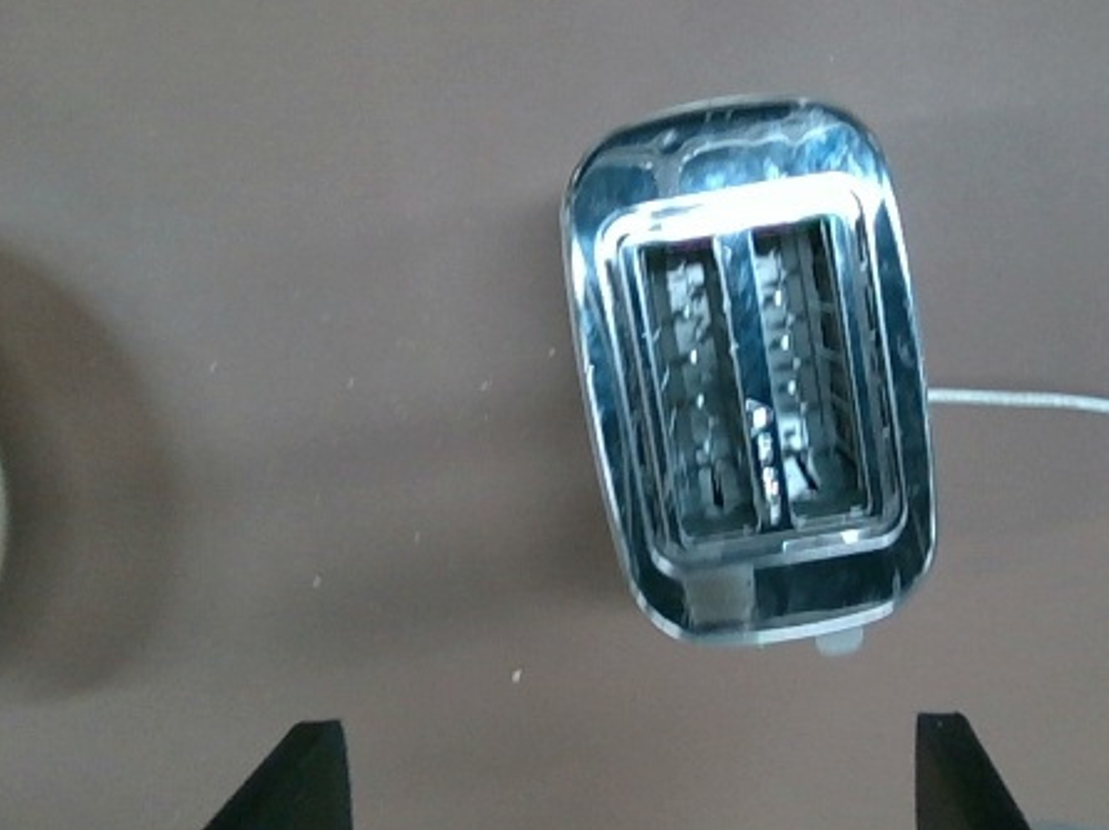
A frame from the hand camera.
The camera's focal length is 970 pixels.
Input: What's the span of the toaster along its longest direction?
Output: 25.0 cm
Input: Teleop here, how wide is the toaster so I can set the jaws?
Output: 15.4 cm
